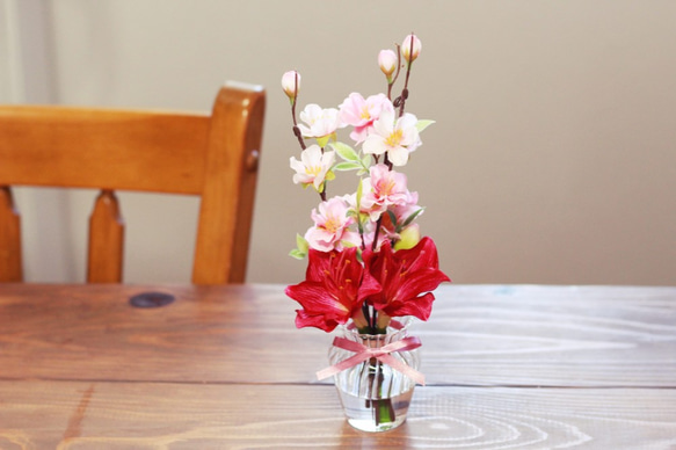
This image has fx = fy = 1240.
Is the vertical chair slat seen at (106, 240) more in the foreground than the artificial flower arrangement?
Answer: No
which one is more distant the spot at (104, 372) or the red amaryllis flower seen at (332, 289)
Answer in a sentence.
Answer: In terms of distance to the camera, between the spot at (104, 372) and the red amaryllis flower seen at (332, 289) the larger belongs to the spot at (104, 372).
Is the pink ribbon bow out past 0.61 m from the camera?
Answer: Yes
